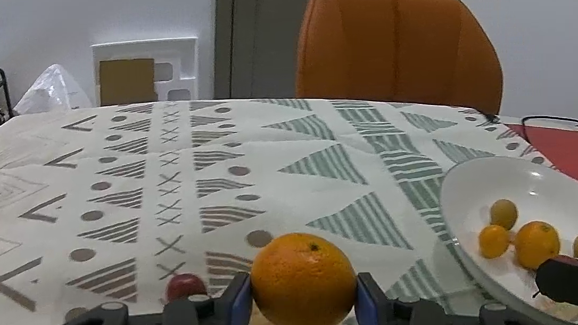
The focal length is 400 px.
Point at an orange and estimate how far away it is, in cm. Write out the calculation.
Pixel: (302, 277)
Edges: (258, 305), (348, 260)
Span in pixels = √((348 − 258)² + (305 − 260)²) = 101 px
Actual span ≈ 3.7 cm
Depth = focal length × actual span ÷ span in pixels = 400 × 3.7 ÷ 101 = 14.7 cm
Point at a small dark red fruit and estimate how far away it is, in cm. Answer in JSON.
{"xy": [183, 284], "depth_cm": 21.7}
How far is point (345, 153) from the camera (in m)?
0.396
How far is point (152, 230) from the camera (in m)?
0.268
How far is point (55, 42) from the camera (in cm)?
137.8
